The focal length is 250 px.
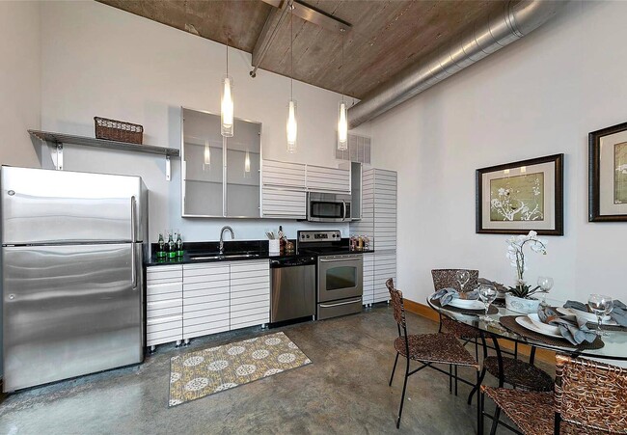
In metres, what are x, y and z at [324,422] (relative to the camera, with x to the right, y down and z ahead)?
(0.08, 1.41, 1.69)

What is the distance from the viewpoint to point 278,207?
3.58 metres

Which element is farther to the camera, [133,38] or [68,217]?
[133,38]

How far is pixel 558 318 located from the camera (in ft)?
4.43

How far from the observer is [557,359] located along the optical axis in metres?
0.88

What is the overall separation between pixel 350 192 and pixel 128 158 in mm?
3120

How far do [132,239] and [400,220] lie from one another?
362 centimetres

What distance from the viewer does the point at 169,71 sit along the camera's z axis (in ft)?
10.5

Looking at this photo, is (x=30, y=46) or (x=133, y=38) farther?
(x=133, y=38)

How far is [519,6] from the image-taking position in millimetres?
2145

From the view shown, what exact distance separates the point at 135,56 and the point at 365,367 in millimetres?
4372

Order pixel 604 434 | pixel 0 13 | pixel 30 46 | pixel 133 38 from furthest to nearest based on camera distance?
pixel 133 38 → pixel 30 46 → pixel 0 13 → pixel 604 434

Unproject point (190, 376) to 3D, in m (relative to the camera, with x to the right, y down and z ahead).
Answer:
(-1.08, 1.40, 2.16)

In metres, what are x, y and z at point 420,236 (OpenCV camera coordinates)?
(1.62, 0.29, 3.75)

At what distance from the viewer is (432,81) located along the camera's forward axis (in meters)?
3.02

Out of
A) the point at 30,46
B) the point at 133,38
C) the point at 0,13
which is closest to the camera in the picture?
the point at 0,13

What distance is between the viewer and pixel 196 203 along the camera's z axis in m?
3.14

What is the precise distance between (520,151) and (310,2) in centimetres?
272

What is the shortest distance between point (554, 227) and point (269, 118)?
372 centimetres

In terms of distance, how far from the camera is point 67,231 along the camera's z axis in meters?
2.04

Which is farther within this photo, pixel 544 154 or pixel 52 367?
pixel 544 154

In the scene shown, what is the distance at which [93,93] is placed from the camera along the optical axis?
2814mm

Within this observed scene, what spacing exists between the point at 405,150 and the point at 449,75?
4.13 feet
